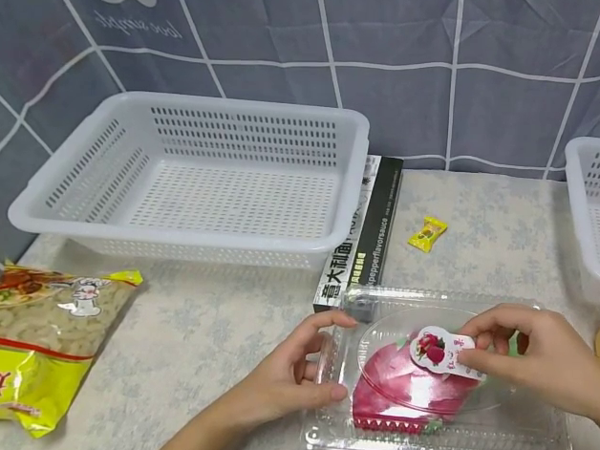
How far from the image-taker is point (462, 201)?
62.1cm

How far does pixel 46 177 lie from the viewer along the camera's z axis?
0.58m

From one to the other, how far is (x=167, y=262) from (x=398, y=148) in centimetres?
35.6

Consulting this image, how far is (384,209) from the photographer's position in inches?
22.85

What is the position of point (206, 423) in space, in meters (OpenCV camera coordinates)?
(-0.072, 0.178, 0.386)

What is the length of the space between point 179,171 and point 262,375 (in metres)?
0.41

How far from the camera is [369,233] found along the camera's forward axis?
55.8 centimetres

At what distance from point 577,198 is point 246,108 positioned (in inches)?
17.86

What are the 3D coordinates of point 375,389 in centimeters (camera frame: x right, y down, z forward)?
(6.4, 15.9, 38.3)

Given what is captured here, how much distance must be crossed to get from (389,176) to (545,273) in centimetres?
25.5

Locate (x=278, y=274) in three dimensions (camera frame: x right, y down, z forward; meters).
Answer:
(-0.024, 0.068, 0.578)

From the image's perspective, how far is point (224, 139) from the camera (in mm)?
689

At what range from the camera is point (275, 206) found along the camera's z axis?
65.1 cm

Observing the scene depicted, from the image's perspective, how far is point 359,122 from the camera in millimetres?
602

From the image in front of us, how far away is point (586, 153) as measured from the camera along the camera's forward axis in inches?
21.43

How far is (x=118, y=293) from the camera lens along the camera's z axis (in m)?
0.55
